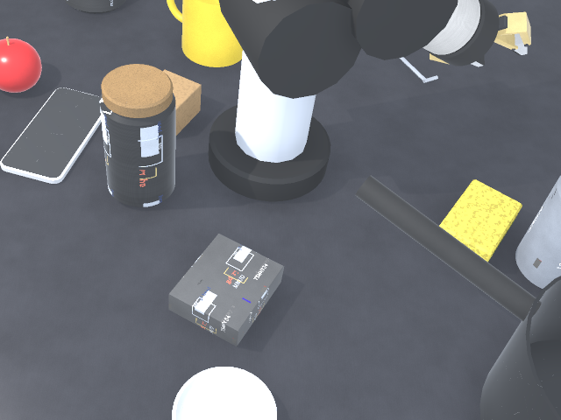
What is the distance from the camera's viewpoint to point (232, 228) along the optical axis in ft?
2.35

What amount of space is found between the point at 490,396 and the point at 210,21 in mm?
534

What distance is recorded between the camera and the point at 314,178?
747 millimetres

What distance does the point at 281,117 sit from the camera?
0.69 m

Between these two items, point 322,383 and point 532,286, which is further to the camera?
point 532,286

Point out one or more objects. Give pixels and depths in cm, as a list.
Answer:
- sponge (481, 219): 72.5 cm
- jar (138, 134): 64.0 cm

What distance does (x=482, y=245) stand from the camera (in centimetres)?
70.1

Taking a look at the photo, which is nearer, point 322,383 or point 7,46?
point 322,383

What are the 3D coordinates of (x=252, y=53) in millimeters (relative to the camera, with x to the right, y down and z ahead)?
(-25, -139, 616)

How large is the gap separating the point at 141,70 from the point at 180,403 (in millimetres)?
307

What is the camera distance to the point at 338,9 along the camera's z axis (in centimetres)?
59.5

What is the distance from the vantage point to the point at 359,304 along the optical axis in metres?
0.67

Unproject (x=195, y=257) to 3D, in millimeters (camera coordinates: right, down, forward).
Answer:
(-84, 47, 687)

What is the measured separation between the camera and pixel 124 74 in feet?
2.12

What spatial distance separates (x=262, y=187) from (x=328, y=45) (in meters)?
0.17

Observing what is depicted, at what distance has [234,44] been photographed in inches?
34.60

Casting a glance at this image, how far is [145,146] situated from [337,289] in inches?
9.09

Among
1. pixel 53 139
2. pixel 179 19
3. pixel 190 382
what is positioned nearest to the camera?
pixel 190 382
